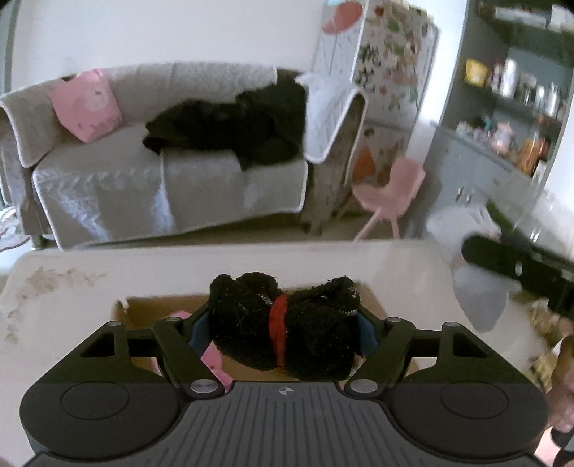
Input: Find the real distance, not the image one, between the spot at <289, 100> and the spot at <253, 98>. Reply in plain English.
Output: About 183 millimetres.
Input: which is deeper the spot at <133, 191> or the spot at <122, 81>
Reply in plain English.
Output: The farther one is the spot at <122, 81>.
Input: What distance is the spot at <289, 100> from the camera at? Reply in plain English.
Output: Roughly 1066 millimetres.
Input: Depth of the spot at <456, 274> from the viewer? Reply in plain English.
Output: Looks like 144 millimetres.
